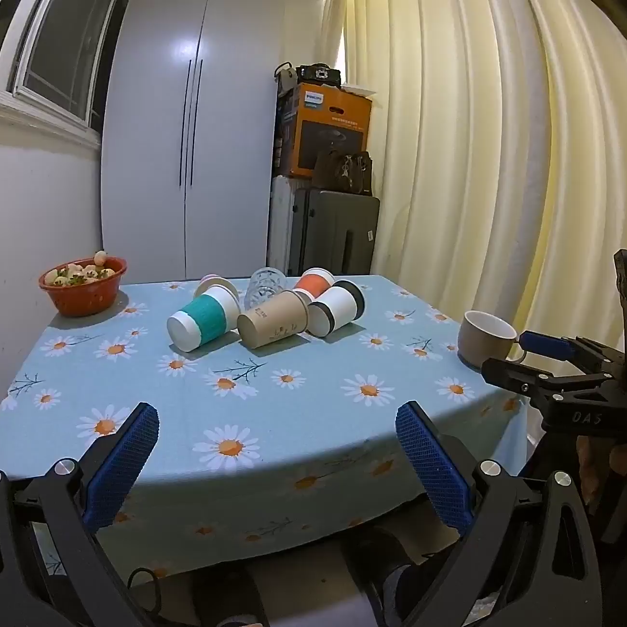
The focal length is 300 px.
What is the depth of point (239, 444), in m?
0.26
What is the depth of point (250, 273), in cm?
187.3
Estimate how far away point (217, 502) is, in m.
0.24
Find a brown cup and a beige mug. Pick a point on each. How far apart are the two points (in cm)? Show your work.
Brown cup: at (281, 316), depth ≈ 41.2 cm
Beige mug: at (485, 336), depth ≈ 36.7 cm
Offset in the image plane ≈ 30.4 cm
Depth offset = 41.2 - 36.7 = 4.5 cm
Distance = √(offset in the image plane² + depth offset²) = √(30.4² + 4.5²) = 30.7 cm
